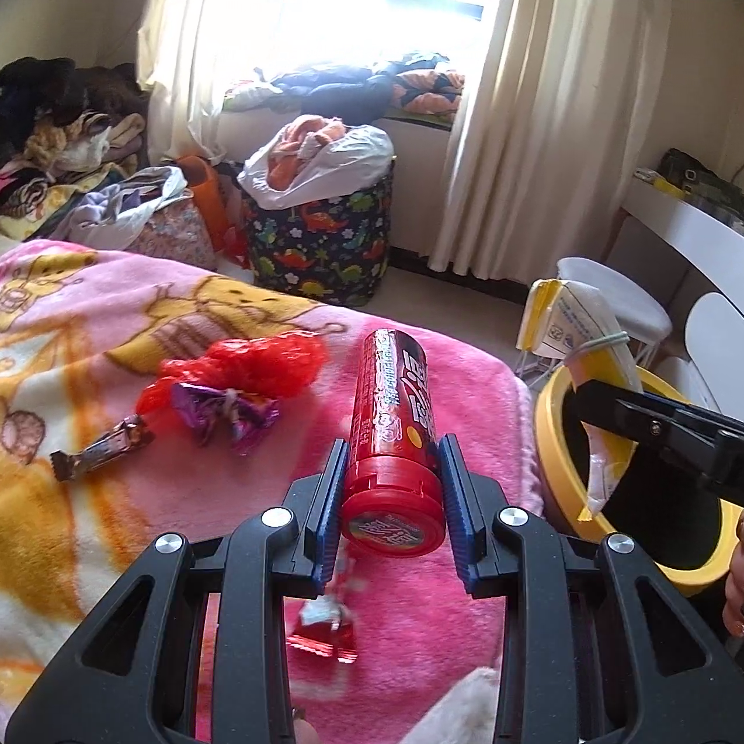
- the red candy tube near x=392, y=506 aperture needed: 2.7 centimeters
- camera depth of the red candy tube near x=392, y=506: 8.8 centimeters
